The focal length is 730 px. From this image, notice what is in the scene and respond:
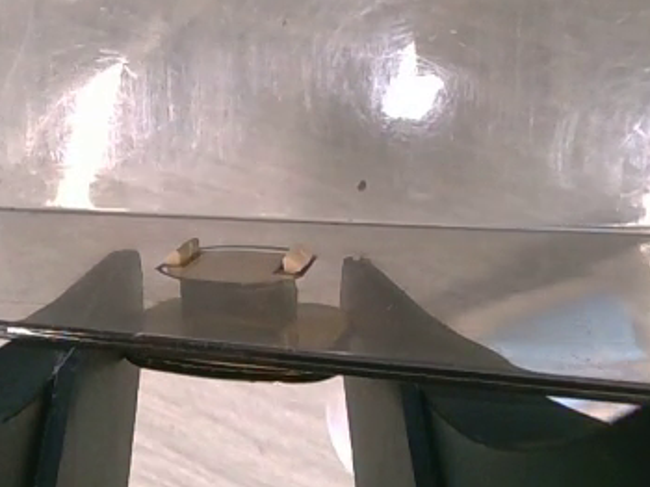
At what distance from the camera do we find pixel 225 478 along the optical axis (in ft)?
0.93

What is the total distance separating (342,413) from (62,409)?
0.633 feet

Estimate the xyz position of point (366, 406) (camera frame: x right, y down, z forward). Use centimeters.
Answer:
(0.7, 2.6, 12.2)

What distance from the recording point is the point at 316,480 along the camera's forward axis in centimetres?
27.6

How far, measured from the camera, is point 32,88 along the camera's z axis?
26.2 cm

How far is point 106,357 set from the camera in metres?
0.10

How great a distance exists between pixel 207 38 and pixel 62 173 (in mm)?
78

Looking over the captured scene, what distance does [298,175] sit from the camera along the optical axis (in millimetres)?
249

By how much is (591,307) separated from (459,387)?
0.498 ft

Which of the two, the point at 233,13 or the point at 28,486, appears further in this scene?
the point at 233,13

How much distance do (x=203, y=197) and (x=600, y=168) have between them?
131 millimetres

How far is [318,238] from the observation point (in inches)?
9.81

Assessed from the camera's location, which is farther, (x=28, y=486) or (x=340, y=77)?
(x=340, y=77)

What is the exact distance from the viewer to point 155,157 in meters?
0.26

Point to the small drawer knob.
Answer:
(238, 287)

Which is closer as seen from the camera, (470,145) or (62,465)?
(62,465)

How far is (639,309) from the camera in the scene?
22.2cm

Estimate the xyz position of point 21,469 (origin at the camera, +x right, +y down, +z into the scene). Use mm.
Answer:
(-29, 21, 68)
